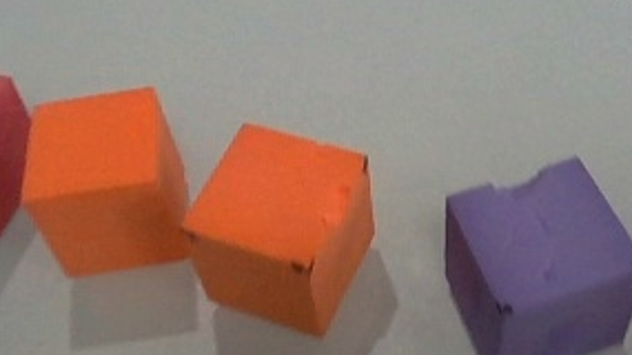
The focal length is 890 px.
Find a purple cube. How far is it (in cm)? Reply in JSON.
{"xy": [546, 269], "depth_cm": 33.7}
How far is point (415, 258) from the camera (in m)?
0.424
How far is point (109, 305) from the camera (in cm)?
42.8
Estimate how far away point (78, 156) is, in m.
0.399
